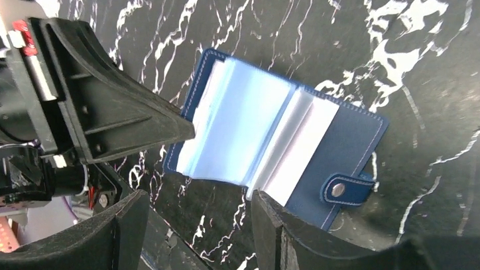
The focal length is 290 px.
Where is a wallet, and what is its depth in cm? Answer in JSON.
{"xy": [286, 140], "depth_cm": 23.5}
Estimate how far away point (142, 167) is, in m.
0.385
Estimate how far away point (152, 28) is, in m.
0.361
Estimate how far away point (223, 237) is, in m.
0.296
